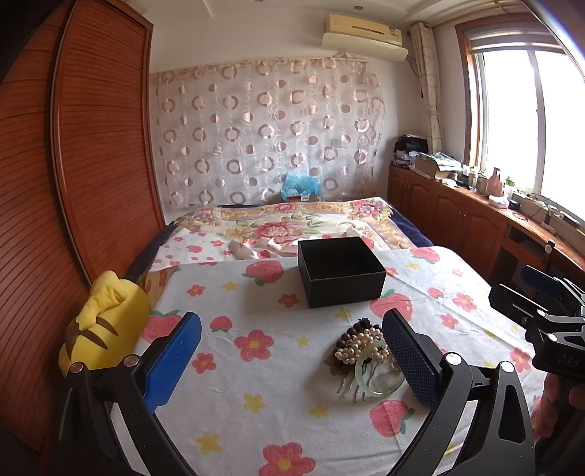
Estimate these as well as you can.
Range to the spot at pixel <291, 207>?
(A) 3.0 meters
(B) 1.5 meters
B
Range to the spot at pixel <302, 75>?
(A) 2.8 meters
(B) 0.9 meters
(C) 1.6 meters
C
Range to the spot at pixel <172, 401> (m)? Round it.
0.2 meters
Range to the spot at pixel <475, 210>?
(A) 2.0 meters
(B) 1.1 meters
B
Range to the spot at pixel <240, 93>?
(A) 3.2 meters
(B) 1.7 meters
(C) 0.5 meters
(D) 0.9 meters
B
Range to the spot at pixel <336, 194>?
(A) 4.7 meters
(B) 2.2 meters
B
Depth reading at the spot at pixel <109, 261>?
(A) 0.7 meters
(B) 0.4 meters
A
